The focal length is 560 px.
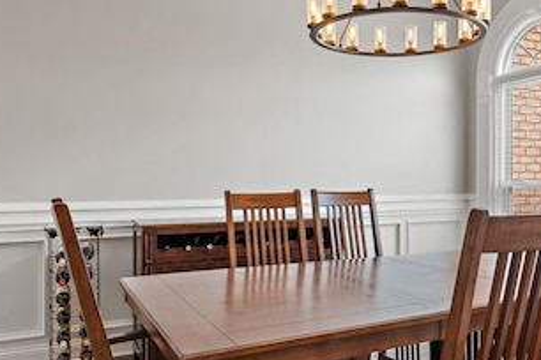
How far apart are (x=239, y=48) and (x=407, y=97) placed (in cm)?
147

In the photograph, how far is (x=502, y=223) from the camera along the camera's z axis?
1.10m

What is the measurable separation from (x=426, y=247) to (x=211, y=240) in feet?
6.69

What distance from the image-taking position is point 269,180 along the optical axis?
410cm

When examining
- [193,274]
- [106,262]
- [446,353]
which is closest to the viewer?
[446,353]

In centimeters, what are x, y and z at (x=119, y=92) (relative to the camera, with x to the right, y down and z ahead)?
(-94, -55, 375)

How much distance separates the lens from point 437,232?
4665mm

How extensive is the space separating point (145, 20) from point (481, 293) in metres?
2.90

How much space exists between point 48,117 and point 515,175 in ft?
11.3

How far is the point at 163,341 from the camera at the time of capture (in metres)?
1.46

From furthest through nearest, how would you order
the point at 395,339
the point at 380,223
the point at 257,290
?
the point at 380,223, the point at 257,290, the point at 395,339

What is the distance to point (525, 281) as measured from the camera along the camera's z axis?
1.20 metres

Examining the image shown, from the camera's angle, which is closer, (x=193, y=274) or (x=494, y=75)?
(x=193, y=274)

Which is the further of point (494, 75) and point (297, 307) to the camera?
point (494, 75)

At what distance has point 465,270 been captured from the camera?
1.12 meters

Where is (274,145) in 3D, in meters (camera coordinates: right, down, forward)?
(0.05, -0.24, 4.13)

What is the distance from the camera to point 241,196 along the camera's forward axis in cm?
273

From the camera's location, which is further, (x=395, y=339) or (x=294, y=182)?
(x=294, y=182)

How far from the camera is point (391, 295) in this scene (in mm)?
1812

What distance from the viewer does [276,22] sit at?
13.6 feet

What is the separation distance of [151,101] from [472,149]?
8.92 feet

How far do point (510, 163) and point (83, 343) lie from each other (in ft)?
11.2

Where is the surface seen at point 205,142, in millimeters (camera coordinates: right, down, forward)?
(-422, -253, 3949)
